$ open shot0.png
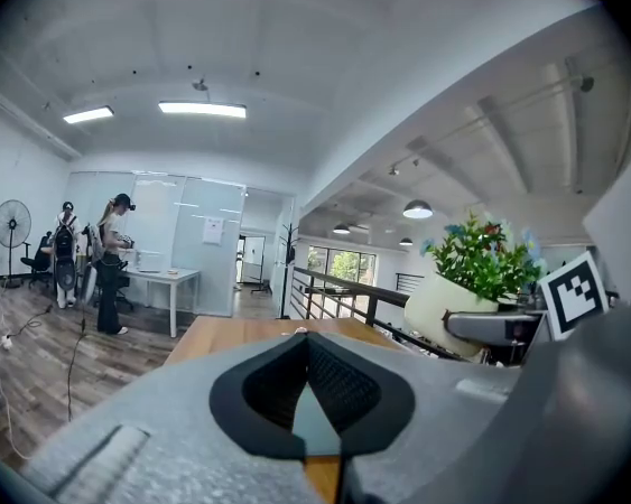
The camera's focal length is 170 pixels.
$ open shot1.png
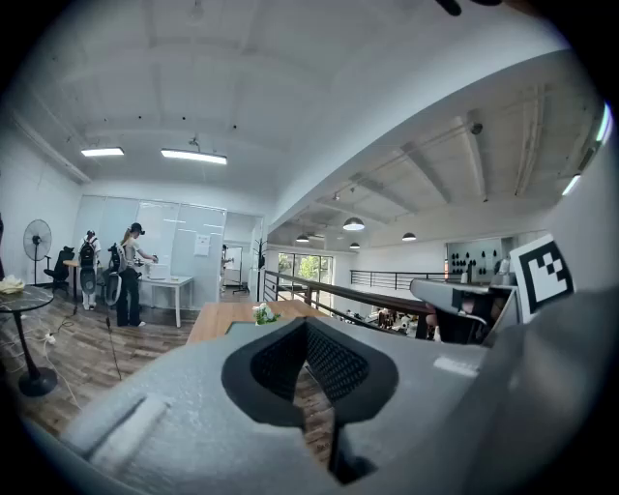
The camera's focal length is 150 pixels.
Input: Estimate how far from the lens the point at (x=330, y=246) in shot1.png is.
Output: The camera is separated from the point at (x=330, y=246) in shot1.png by 701 centimetres.
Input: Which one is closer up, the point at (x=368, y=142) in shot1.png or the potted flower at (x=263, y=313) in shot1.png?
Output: Looking at the point at (x=368, y=142) in shot1.png and the potted flower at (x=263, y=313) in shot1.png, the camera sits closer to the potted flower at (x=263, y=313) in shot1.png.
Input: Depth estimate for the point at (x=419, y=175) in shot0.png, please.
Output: The estimated depth of the point at (x=419, y=175) in shot0.png from the camera is 379 centimetres.
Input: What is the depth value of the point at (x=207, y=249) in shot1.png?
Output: The point at (x=207, y=249) in shot1.png lies at roughly 300 centimetres from the camera.
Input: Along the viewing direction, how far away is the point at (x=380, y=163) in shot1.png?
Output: In camera coordinates, the point at (x=380, y=163) in shot1.png has a depth of 317 centimetres.
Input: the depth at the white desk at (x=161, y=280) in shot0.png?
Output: The white desk at (x=161, y=280) in shot0.png is at a depth of 160 centimetres.
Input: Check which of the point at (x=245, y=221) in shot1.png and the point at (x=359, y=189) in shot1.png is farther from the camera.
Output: Between the point at (x=245, y=221) in shot1.png and the point at (x=359, y=189) in shot1.png, the more distant from the lens is the point at (x=245, y=221) in shot1.png.
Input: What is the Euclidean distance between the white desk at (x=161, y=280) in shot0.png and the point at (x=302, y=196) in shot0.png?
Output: The estimated distance from the point at (x=302, y=196) in shot0.png to the white desk at (x=161, y=280) in shot0.png is 272 centimetres.
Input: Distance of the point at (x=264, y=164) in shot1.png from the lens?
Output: The camera depth at the point at (x=264, y=164) in shot1.png is 323 centimetres.
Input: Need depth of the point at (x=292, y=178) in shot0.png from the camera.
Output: The range from the camera to the point at (x=292, y=178) in shot0.png is 316 centimetres.
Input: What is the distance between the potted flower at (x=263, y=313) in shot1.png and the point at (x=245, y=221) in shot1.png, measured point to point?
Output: Between the potted flower at (x=263, y=313) in shot1.png and the point at (x=245, y=221) in shot1.png, the distance is 542 centimetres.
